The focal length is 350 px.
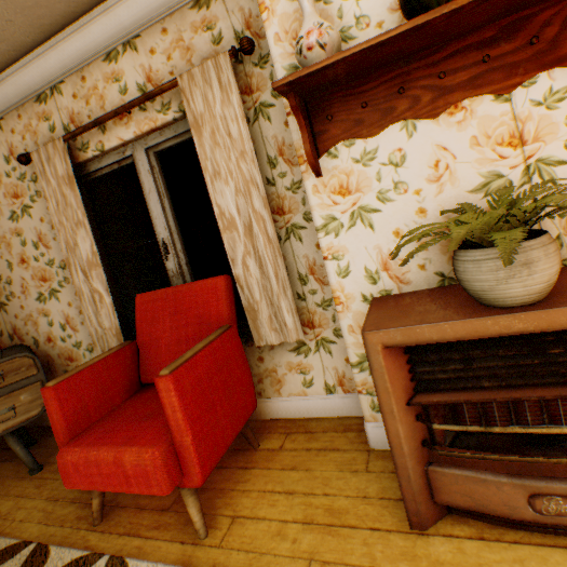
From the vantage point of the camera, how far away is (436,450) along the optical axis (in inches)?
57.8

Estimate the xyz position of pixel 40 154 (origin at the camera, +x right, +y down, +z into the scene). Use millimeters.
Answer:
(-1996, -1060, 2713)

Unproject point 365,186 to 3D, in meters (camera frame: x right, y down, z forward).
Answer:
(0.42, -0.51, 1.77)

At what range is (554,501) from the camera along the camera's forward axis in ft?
4.40

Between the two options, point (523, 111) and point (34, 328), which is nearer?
point (523, 111)

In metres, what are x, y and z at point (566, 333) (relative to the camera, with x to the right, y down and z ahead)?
(1.01, 0.17, 1.27)

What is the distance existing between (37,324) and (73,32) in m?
2.63

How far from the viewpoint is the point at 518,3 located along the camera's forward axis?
1300mm

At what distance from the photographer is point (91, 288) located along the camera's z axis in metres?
2.90

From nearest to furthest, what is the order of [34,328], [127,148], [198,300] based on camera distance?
[198,300], [127,148], [34,328]

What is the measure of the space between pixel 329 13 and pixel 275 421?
2595 mm

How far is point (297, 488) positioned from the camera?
1.98 m

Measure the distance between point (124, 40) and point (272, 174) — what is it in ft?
4.83

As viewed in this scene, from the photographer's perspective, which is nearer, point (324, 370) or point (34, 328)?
point (324, 370)

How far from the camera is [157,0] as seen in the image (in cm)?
215

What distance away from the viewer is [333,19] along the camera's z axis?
63.7 inches

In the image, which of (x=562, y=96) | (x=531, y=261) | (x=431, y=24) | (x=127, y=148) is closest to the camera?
(x=531, y=261)

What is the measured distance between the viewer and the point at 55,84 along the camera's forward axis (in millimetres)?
2636

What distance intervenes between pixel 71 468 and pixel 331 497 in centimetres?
137

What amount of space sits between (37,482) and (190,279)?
192 centimetres

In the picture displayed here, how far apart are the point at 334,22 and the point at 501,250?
1.39m

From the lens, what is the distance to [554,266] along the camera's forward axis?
120cm

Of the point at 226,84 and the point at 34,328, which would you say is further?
the point at 34,328
